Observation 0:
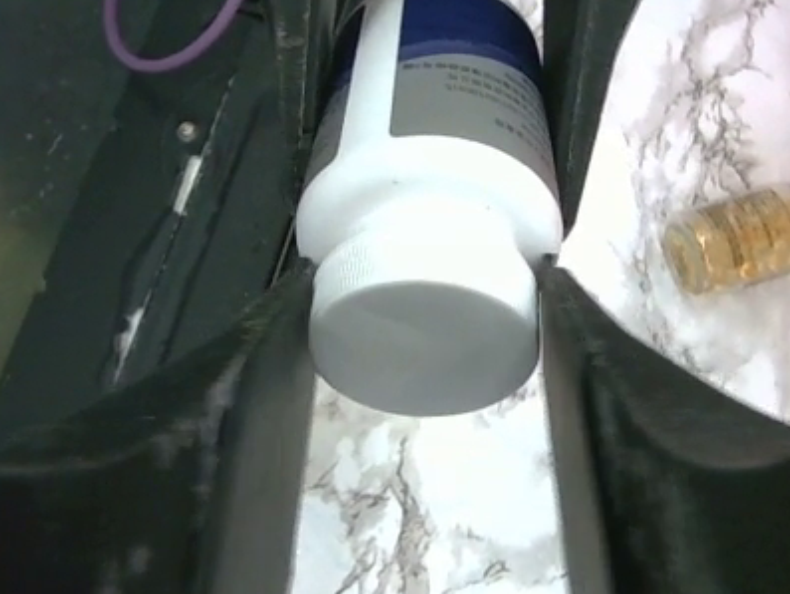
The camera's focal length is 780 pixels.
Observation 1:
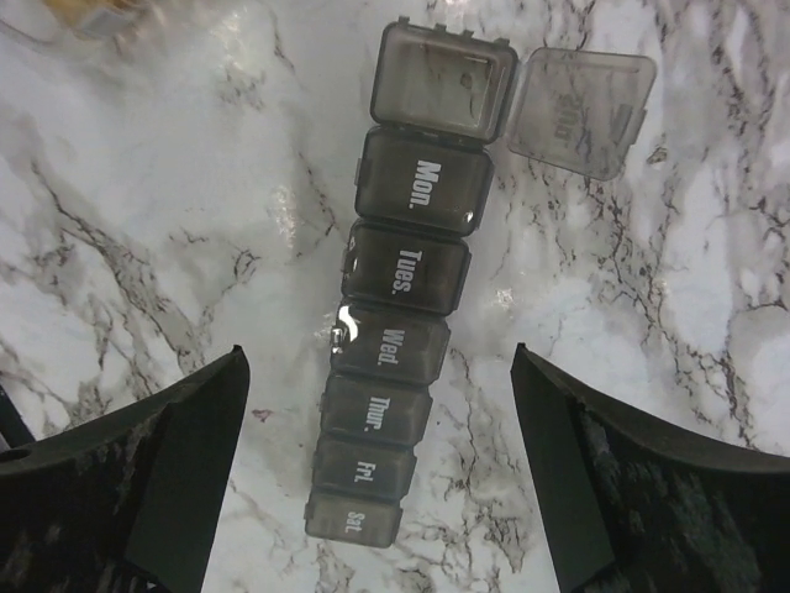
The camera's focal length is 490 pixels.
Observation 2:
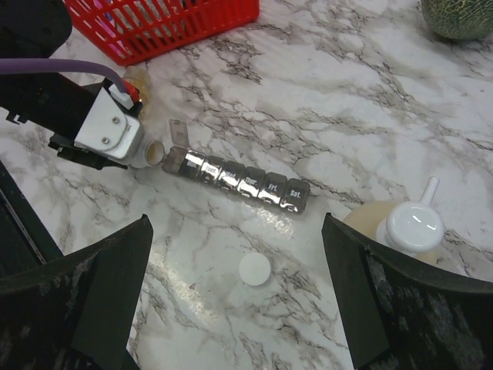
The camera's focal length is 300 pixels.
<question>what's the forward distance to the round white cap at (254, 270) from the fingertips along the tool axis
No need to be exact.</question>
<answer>about 73 mm</answer>
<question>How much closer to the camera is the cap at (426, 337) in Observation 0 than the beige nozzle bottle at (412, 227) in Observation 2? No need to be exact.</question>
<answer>40 mm</answer>
